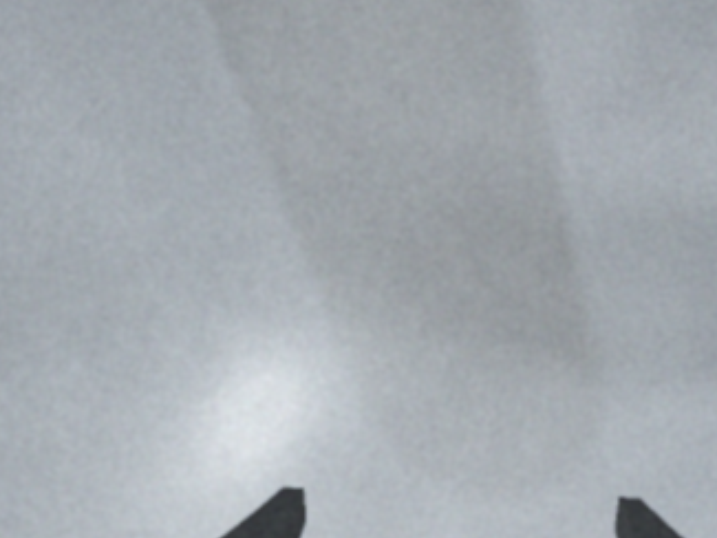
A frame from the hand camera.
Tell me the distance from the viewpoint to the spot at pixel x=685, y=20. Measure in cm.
13.5

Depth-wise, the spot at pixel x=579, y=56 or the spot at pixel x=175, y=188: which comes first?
spot at pixel x=579, y=56

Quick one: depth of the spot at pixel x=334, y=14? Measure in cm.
16.3

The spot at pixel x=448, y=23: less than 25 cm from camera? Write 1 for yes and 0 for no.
1

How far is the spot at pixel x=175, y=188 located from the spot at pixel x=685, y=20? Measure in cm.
13.4

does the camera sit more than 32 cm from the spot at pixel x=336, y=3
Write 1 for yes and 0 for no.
0

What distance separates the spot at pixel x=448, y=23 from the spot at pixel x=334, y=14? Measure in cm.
2.6

